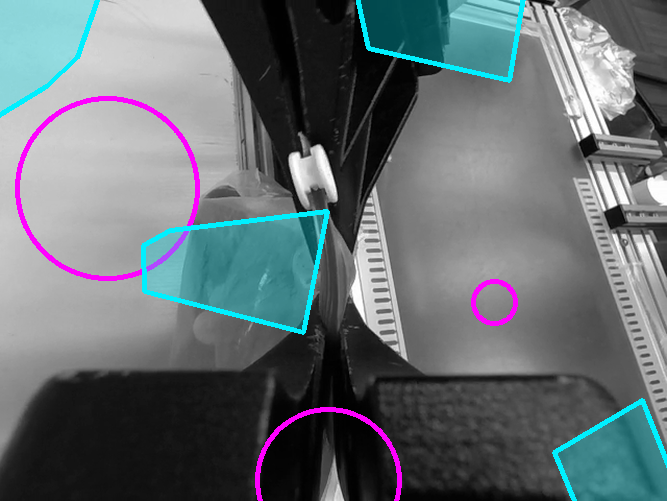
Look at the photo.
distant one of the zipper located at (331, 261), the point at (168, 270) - The point at (168, 270)
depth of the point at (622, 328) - 535 millimeters
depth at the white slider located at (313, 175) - 112 millimeters
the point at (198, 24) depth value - 480 millimeters
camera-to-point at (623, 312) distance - 545 millimeters
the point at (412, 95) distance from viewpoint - 147 millimeters
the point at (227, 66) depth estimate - 475 millimeters
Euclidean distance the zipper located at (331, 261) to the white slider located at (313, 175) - 24 millimeters
